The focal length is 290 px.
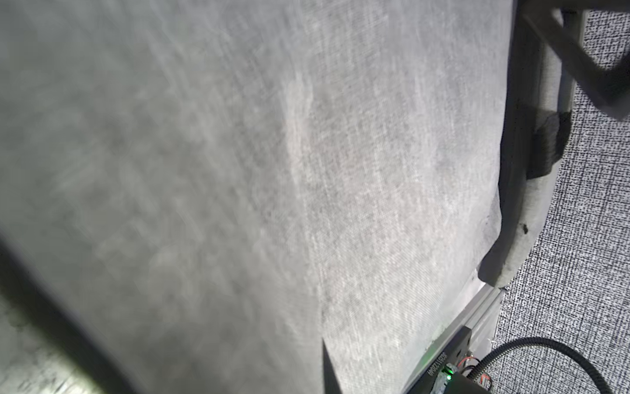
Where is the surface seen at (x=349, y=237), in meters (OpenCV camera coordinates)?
(0.012, 0.013, 0.109)

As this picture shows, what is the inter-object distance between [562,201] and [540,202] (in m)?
0.33

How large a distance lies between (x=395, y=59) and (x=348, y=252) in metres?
0.07

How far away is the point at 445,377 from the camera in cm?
35.2

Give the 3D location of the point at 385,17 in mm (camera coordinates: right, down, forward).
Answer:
(22, -55, 95)

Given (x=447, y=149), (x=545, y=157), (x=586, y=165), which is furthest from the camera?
(x=586, y=165)

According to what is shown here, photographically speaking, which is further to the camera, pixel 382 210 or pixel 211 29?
pixel 382 210

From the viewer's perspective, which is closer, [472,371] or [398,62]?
[398,62]

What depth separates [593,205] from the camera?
0.51m

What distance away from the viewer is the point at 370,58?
0.312ft

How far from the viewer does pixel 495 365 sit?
64.0 cm

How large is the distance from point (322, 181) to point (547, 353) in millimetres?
678

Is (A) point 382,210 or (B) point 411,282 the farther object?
(B) point 411,282

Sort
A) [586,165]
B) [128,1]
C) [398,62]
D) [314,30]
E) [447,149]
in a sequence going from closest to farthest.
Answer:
[128,1], [314,30], [398,62], [447,149], [586,165]

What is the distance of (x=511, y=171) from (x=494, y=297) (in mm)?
356

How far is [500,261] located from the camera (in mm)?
295

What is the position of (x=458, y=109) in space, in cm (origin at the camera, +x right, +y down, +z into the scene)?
(7.1, -4.1, 15.4)

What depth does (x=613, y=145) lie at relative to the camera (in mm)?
480

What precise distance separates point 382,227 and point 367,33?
0.07m

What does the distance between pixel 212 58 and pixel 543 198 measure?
306mm

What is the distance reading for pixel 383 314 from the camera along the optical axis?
13.6 cm

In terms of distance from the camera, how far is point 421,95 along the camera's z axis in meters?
0.12

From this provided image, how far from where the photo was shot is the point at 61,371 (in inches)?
3.44
